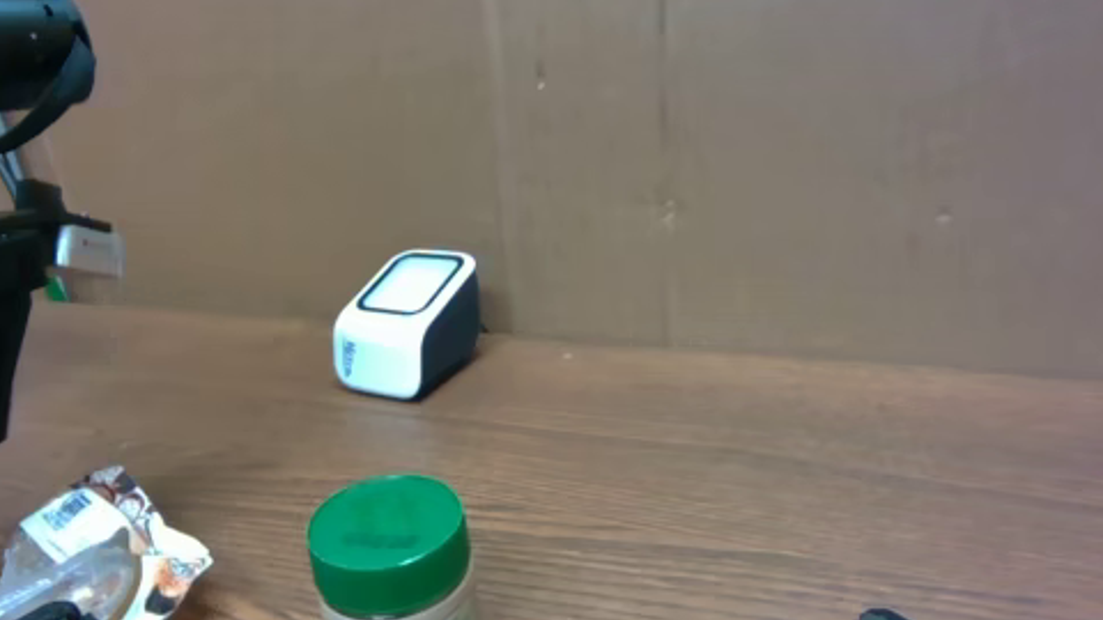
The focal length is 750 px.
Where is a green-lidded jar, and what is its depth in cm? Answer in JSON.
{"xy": [389, 527], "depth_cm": 30.5}
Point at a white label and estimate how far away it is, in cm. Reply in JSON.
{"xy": [76, 522], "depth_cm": 39.6}
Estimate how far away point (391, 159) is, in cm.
69.3
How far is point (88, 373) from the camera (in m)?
0.737
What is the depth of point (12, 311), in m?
0.349
